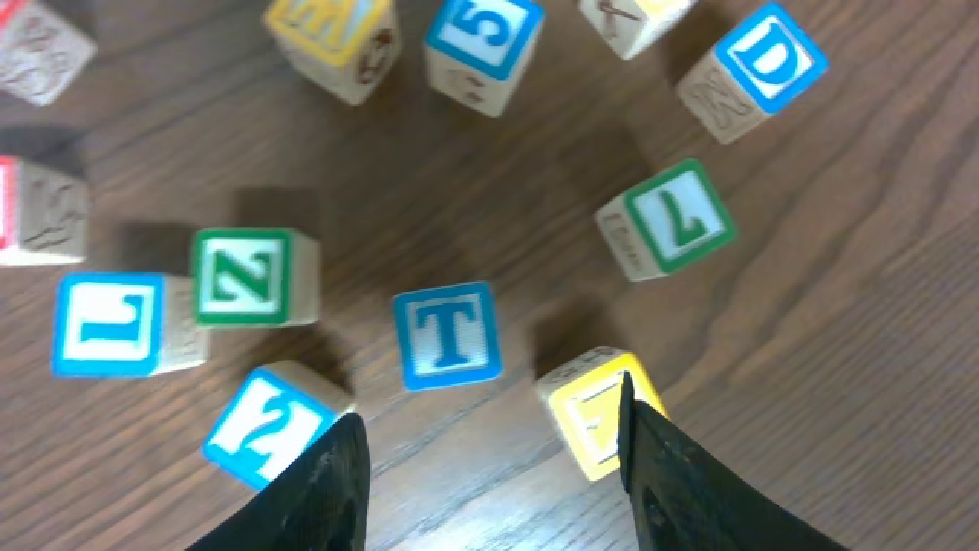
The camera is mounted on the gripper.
> To put the yellow cube at (578, 389) where the yellow block at (325, 25) is, should it go right or left in the photo?
[A] left
[B] right
A
> With the pale block at (42, 196) as the goal, is the required motion of the yellow block at (325, 25) to the left or to the right in the image?
[A] left
[B] right
A
> with the yellow block at (325, 25) as reference, is the blue-edged block at (444, 316) up or down in the image
[A] up
[B] down
B
> Pick right or left: where is the pale block at (42, 196) relative to the blue-edged block at (444, 316) in the photo?
[A] left
[B] right
A
> For the gripper to back away from the pale block at (42, 196), is the correct image-space direction up or down?
[A] down
[B] up
A
